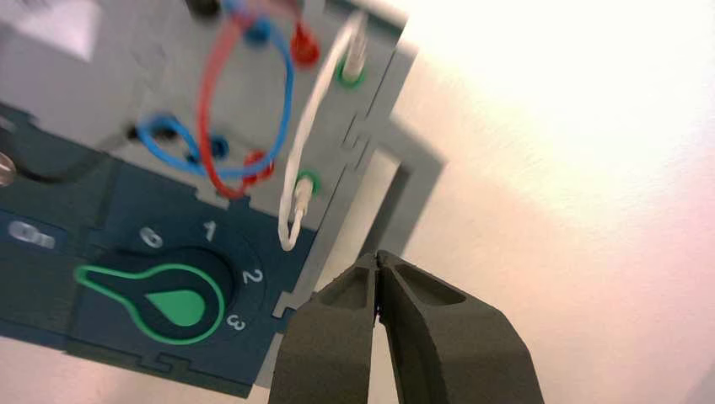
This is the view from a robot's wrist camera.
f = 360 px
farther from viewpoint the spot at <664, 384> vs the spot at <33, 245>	The spot at <664, 384>.
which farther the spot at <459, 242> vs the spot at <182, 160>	The spot at <459, 242>.
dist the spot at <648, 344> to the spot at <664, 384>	3.8 cm.
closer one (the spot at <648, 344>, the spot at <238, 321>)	The spot at <238, 321>.
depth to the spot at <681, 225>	22.1 cm.
